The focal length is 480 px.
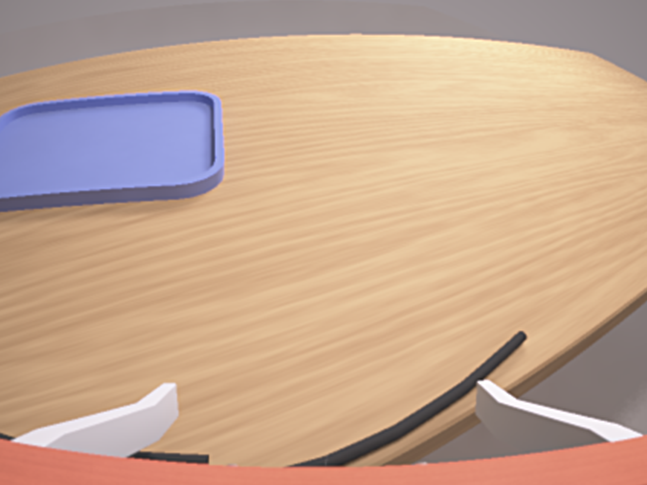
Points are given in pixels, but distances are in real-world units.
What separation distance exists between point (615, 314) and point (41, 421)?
1.165 ft

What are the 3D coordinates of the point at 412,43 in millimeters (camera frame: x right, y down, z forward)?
(163, -367, 811)

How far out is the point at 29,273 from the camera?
0.256 meters

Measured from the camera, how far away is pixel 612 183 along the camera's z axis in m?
0.456

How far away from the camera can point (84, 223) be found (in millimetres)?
300

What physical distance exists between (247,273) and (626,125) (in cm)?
68.9

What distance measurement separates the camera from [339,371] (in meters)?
0.230

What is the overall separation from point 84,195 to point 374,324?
0.728ft

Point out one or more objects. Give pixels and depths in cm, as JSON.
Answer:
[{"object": "tray", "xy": [93, 153], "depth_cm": 37.1}]

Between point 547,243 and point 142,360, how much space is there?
0.978 feet

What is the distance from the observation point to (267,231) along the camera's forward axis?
31.4 centimetres

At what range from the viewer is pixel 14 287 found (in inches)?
9.65

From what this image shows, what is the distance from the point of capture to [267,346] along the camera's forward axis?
0.779 ft

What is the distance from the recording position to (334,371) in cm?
23.0

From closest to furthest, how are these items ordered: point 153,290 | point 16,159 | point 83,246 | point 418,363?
point 418,363
point 153,290
point 83,246
point 16,159

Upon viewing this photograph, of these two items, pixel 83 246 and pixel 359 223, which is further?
pixel 359 223

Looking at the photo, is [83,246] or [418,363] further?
[83,246]

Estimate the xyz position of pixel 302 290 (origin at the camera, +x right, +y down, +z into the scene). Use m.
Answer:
(-0.012, 0.028, 0.273)
